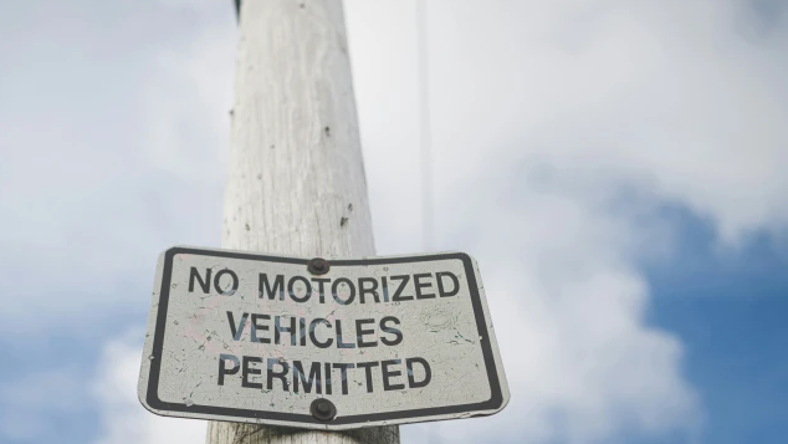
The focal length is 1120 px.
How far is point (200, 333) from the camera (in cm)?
153.3
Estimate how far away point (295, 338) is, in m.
1.54
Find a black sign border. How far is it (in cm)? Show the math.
Pixel: (305, 417)
Edges: (153, 342), (491, 352)
Span in pixels = √((491 - 153)² + (352 - 342)²) = 338 px
Physical span ≈ 44.6 cm
Distance = focal length × physical span / span in pixels = 1120 × 44.6 / 338 = 147.8 cm
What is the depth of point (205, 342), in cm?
152.2
